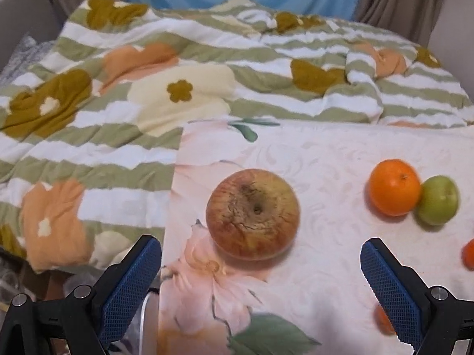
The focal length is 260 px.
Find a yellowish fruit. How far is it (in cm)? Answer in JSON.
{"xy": [253, 212], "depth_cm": 17.6}
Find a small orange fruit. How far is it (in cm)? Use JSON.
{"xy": [394, 184], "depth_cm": 21.7}
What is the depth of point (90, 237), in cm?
40.0
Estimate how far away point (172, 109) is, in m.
0.580
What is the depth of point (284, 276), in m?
0.201
